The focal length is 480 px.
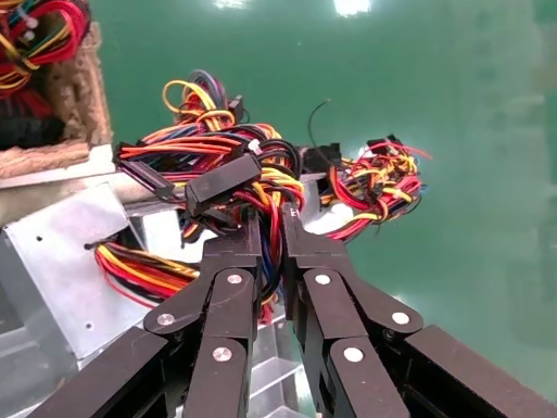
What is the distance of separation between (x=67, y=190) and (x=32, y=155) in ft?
0.252

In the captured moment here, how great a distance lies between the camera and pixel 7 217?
32.9 centimetres

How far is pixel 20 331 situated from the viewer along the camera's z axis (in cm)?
40.3

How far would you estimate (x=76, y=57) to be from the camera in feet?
1.021

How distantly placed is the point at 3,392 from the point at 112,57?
3.415 ft

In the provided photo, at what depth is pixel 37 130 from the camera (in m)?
0.328

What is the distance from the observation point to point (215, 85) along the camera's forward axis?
383mm

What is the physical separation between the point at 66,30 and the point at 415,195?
331 millimetres

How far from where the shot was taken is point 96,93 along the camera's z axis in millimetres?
316

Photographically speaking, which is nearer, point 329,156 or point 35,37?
point 35,37

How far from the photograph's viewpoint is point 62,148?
0.304 m

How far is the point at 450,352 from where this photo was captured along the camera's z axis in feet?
0.302

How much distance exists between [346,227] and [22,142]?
27.2 centimetres

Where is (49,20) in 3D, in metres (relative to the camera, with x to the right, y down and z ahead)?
(-0.146, -0.121, 0.290)

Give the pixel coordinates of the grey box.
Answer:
(63, 269)

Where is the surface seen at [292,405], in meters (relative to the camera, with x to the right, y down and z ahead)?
(0.018, 0.272, 0.654)
